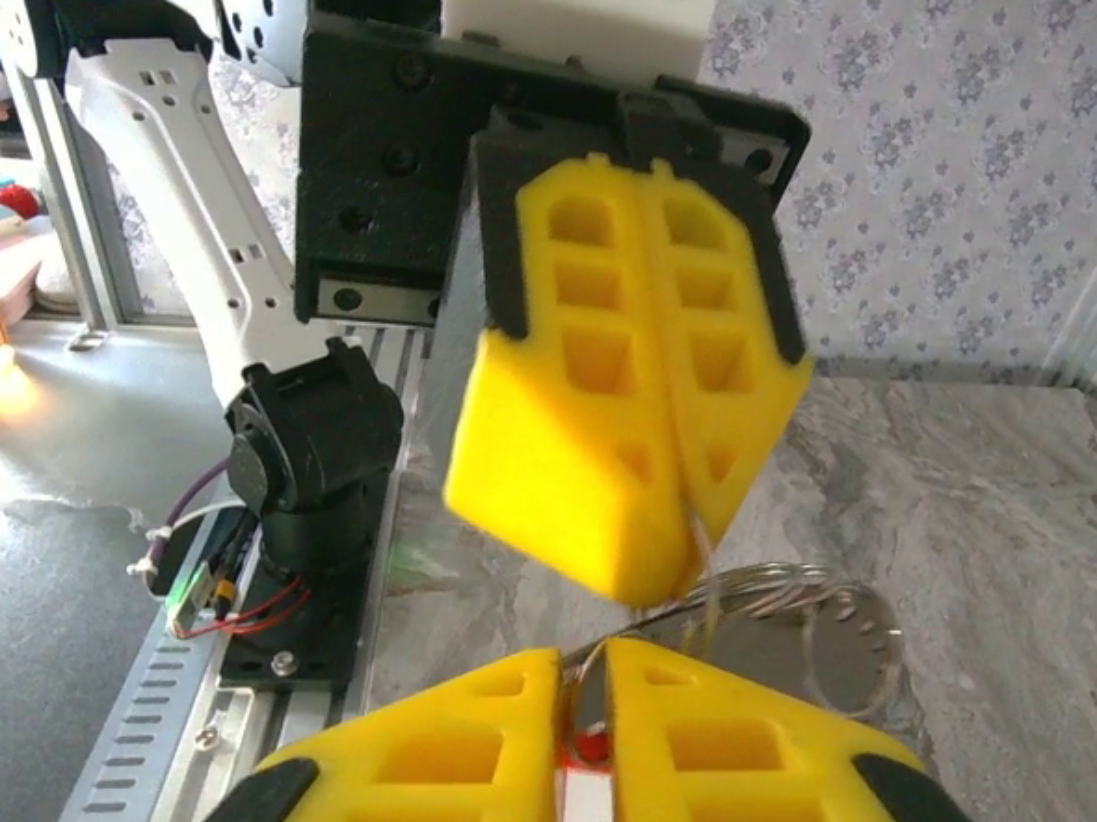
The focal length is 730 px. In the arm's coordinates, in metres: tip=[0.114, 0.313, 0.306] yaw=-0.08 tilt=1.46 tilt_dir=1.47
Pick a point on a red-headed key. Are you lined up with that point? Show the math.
Red-headed key: at (579, 752)
Spot straight below the gripper: below the picture
Error right in the picture ≈ 0.000 m
Error up in the picture ≈ -0.008 m, after correcting for the viewing angle (in raw pixels, the point is above the landing spot)
Picture right, in the arm's axes = (cos(yaw), sin(yaw)) = (cos(-0.08), sin(-0.08)) = (0.997, -0.080)
Picture up, in the arm's axes = (-sin(yaw), cos(yaw)) = (0.080, 0.997)
Move = error right · picture right + error up · picture up = 0.000 · (0.997, -0.080) + (-0.008) · (0.080, 0.997) = (-0.001, -0.008) m
Target = tip + move = (0.114, 0.313) + (-0.001, -0.008) = (0.113, 0.305) m
Length of the move = √((-0.001)² + (-0.008)²) = 0.008 m
Lined up (within 0.02 m)? 0.008 < 0.02, so yes
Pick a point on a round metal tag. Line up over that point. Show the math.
Round metal tag: at (854, 655)
Spot straight below the gripper: below the picture
Error right in the picture ≈ 0.042 m
Error up in the picture ≈ 0.012 m
Picture right, in the arm's axes = (cos(yaw), sin(yaw)) = (cos(-0.08), sin(-0.08)) = (0.997, -0.080)
Picture up, in the arm's axes = (-sin(yaw), cos(yaw)) = (0.080, 0.997)
Move = error right · picture right + error up · picture up = 0.042 · (0.997, -0.080) + 0.012 · (0.080, 0.997) = (0.043, 0.009) m
Target = tip + move = (0.114, 0.313) + (0.043, 0.009) = (0.157, 0.322) m
Length of the move = √(0.043² + 0.009²) = 0.044 m
Lined up before moving (within 0.02 m)? 0.044 ≥ 0.02, so no
